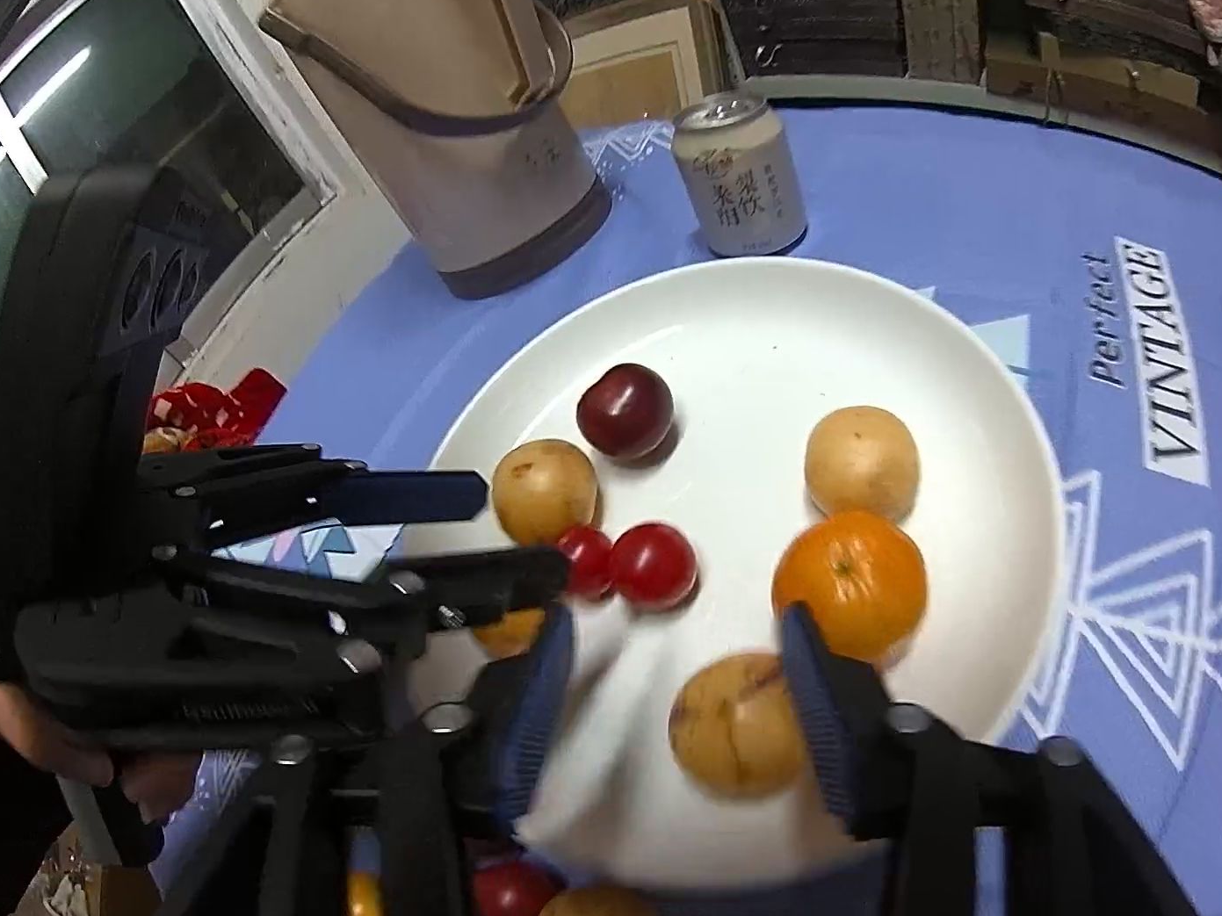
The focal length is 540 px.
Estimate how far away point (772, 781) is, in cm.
12.9
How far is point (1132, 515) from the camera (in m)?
0.155
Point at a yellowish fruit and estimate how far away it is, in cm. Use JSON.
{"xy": [862, 457], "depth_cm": 16.9}
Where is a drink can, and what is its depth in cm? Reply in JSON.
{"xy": [730, 147], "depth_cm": 23.6}
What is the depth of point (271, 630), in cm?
7.7
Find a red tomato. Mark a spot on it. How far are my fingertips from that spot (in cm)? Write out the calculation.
Where the fingertips would meet: at (680, 631), depth ≈ 12.9 cm
Red tomato: at (652, 560), depth ≈ 17.6 cm
Ahead = object depth - fingertip depth = 17.6 - 12.9 = 4.7 cm
Right of the fingertips ≈ -0.9 cm
Down from the fingertips ≈ -1.1 cm
Straight-line distance = √(ahead² + right² + down²) = √(4.7² + (-0.9)² + (-1.1)²) = 4.9 cm
